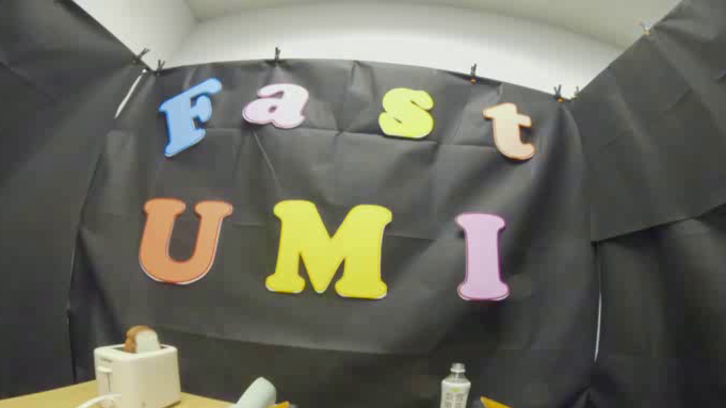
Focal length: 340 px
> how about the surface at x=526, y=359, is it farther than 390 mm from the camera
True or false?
True
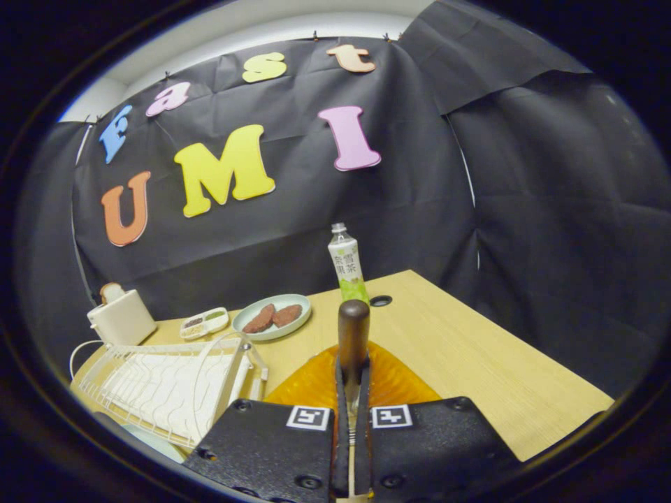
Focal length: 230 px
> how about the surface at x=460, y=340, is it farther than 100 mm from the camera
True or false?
True
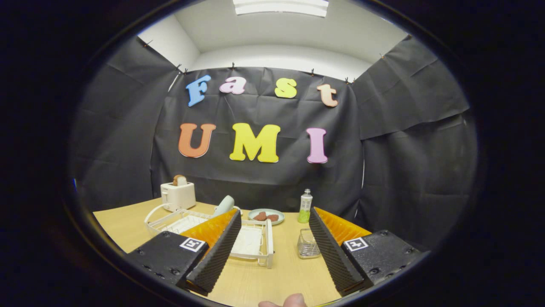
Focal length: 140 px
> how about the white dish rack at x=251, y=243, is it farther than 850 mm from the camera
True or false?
False
